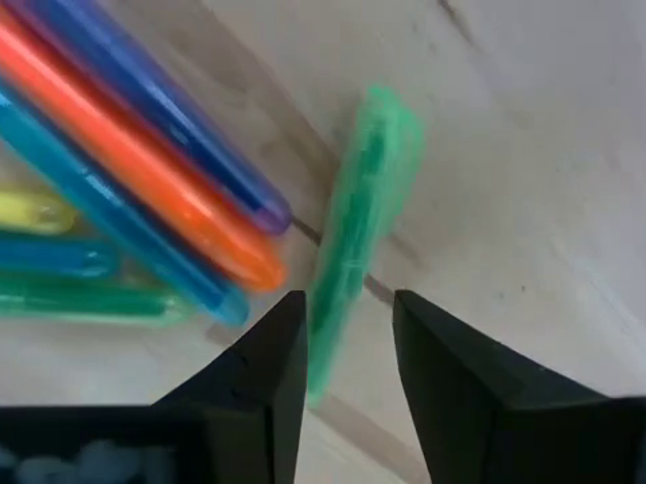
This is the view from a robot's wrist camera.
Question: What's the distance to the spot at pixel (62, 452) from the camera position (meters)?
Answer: 0.035

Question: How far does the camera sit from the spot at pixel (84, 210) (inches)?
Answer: 4.0

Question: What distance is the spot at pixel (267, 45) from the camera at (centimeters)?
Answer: 8.9

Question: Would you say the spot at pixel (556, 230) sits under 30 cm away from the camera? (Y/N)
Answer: Y.

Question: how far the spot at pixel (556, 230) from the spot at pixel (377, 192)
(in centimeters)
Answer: 4.5

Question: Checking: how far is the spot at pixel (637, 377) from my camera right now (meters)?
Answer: 0.122

